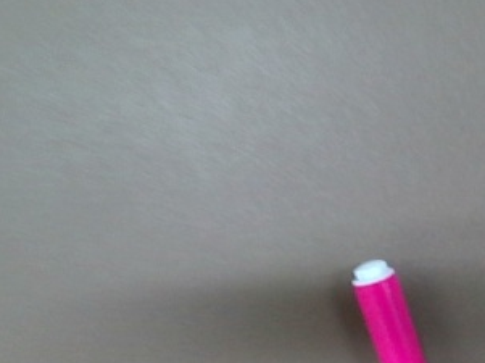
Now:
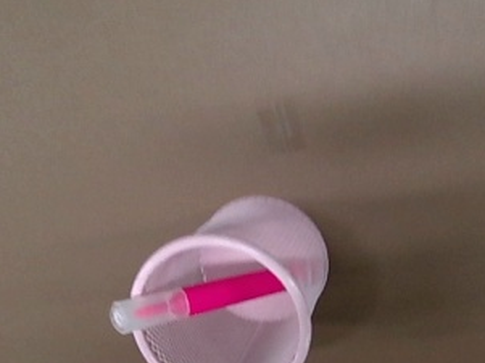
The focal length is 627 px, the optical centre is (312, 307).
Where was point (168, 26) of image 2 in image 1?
out of view
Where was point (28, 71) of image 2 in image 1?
out of view
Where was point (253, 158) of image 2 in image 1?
out of view
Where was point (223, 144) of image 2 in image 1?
out of view
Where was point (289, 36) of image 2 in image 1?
out of view
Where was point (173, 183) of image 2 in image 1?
out of view
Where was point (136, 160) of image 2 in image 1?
out of view
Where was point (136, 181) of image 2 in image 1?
out of view
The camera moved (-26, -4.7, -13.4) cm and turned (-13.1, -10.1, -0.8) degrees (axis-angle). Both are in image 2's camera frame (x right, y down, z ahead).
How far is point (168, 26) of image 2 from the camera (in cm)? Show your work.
Same point in image 1: out of view, so can't triangulate
Depth by eye ~ 34.1 cm
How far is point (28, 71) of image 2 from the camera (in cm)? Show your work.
Same point in image 1: out of view, so can't triangulate
Depth by eye ~ 36.2 cm
